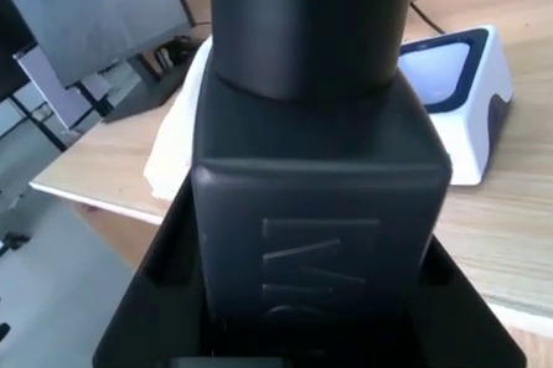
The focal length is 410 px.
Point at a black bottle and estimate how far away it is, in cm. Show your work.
Pixel: (322, 162)
Opposite edges: (194, 146), (442, 146)
Size in the image = 442 - 194 = 248 px
True size ≈ 3.6 cm
Depth = focal length * true size / size in the image = 410 * 3.6 / 248 = 6.0 cm
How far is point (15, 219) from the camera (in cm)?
350.6
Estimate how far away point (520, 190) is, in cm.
27.6
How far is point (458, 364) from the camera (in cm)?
6.4
